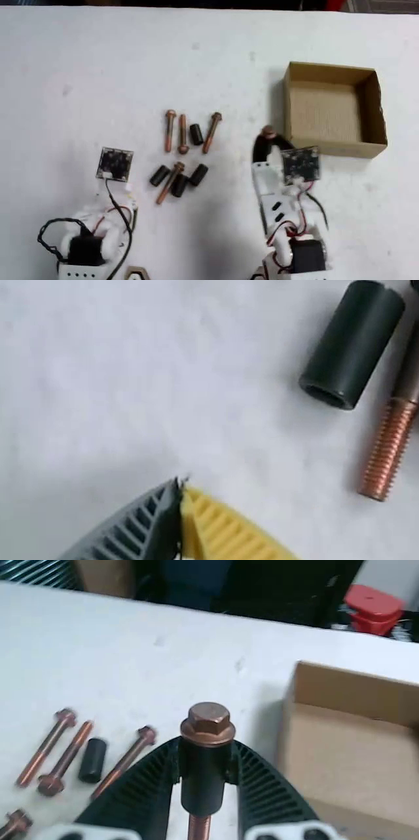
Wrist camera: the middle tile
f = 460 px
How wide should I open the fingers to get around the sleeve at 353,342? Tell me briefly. roughly 0.018 metres
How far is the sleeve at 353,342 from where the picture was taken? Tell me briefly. Maybe 0.133 metres.
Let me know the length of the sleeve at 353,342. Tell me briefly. Estimated 0.037 metres.
